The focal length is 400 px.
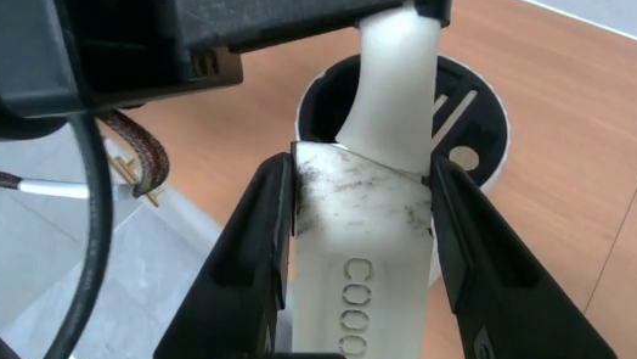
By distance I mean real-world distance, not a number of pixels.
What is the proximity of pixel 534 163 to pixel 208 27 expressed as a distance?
496 millimetres

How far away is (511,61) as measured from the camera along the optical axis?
0.584m

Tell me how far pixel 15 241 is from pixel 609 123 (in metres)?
1.451

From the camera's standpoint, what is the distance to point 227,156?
0.528m

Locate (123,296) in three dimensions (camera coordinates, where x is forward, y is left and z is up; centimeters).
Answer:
(130.3, 62.8, -37.5)

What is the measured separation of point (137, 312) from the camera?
1.274 metres

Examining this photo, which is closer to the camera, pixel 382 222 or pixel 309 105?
pixel 382 222

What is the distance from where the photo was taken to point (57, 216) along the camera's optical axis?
1.196 meters

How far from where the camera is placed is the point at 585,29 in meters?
0.613

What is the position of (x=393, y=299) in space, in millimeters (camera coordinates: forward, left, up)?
(127, -24, -38)

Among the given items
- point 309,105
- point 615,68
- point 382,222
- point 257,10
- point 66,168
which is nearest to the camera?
point 257,10

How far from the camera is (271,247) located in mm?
93

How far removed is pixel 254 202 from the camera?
0.108 metres

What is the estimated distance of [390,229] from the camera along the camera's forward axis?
124 mm

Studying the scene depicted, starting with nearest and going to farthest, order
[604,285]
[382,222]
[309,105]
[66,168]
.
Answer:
[382,222], [309,105], [604,285], [66,168]

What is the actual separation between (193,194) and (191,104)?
152mm

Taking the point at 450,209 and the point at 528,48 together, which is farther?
the point at 528,48

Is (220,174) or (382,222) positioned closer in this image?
(382,222)

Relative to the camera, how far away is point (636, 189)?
465mm

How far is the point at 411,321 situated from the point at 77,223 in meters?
1.337

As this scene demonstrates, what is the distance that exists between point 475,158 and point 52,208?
128.3 centimetres

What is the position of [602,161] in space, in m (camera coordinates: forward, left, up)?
(0.487, -0.355, 0.023)
